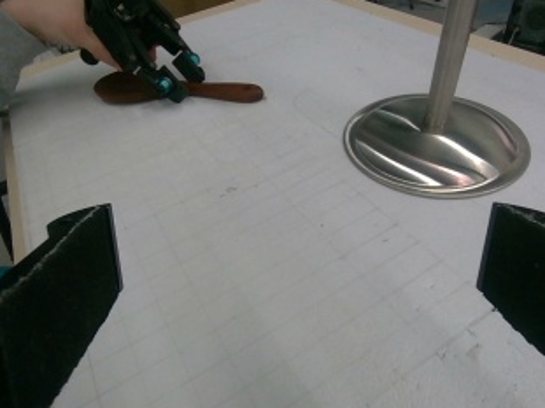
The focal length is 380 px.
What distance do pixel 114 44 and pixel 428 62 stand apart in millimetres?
343

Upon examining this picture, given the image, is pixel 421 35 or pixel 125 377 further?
pixel 421 35

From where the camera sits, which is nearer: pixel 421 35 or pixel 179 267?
pixel 179 267

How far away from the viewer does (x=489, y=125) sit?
329 mm

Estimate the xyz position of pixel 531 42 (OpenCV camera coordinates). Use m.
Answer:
(0.981, -0.612, 1.472)

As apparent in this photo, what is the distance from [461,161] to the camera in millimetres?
298

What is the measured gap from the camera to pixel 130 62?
0.396m

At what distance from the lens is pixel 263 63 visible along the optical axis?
0.481 metres

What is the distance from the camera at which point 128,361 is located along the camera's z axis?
214 millimetres

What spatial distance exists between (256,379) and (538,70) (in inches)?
16.24

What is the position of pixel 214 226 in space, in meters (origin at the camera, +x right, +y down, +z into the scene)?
(-0.043, 0.017, 0.283)

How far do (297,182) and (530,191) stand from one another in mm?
167

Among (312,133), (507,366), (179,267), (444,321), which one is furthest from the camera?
(312,133)

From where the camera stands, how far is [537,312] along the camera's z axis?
0.266 feet

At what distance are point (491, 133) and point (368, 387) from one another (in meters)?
0.237

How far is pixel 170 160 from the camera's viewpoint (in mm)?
350

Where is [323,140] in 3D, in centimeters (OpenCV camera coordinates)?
(4.6, -5.7, 34.8)

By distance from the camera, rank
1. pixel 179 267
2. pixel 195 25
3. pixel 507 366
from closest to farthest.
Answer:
pixel 507 366
pixel 179 267
pixel 195 25

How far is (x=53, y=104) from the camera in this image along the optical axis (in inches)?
18.38

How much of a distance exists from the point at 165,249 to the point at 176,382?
9.7cm

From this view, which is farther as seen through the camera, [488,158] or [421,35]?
[421,35]

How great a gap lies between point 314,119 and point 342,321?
21.4cm

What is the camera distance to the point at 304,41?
51.9 centimetres
